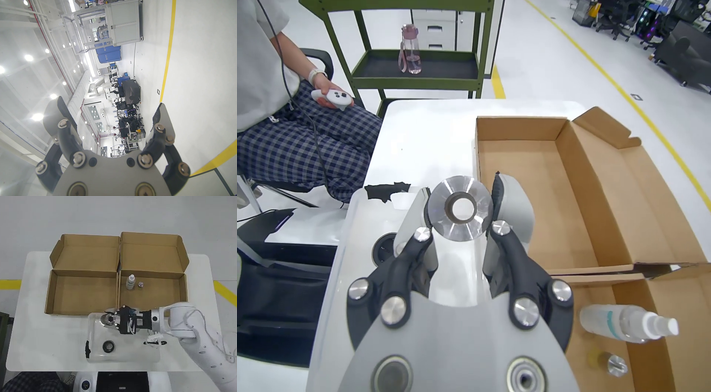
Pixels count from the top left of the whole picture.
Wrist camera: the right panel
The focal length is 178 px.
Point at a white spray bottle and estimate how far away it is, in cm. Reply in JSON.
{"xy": [618, 321], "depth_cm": 18.0}
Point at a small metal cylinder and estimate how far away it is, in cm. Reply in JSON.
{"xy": [616, 365], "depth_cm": 18.8}
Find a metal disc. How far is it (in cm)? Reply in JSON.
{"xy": [475, 227], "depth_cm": 10.4}
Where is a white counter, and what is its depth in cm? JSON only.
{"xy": [422, 122], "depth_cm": 47.8}
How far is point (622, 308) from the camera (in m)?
0.189
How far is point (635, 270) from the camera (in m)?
0.228
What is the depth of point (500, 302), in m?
0.061
